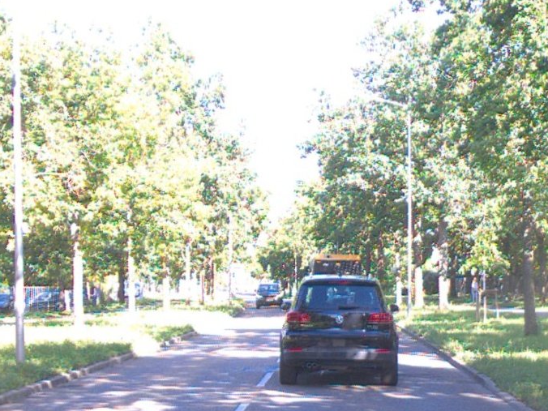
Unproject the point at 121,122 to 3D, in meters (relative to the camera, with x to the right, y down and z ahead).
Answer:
(-4.57, -2.36, 40.29)

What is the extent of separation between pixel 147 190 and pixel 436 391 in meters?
20.8

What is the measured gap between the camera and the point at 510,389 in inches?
734

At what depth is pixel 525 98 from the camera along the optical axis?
23425 millimetres

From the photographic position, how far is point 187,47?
62.2 metres

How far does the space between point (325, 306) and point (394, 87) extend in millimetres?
38873

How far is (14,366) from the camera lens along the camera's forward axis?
23246mm

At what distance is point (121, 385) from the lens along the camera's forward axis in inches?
829

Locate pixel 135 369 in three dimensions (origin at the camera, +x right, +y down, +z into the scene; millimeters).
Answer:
(-2651, 3012, 25506)

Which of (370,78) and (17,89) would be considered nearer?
(17,89)

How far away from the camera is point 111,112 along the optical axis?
38.9 m

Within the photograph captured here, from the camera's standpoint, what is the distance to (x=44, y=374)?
21961 mm

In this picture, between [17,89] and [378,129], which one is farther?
[378,129]

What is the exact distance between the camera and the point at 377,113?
186 ft

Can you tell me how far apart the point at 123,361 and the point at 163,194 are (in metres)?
13.5

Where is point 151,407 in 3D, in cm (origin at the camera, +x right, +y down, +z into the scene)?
(-157, 247, 1692)

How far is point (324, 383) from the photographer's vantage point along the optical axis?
19913 mm

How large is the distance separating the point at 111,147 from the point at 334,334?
1932 cm

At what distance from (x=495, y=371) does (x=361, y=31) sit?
1459 inches

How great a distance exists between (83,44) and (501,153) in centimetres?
1324
